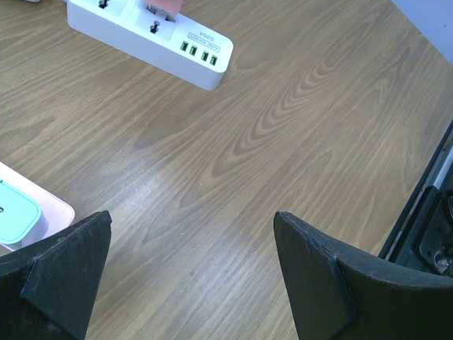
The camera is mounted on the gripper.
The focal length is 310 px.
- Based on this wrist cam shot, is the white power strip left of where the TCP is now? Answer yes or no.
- yes
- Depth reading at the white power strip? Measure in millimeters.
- Depth: 288 millimetres.
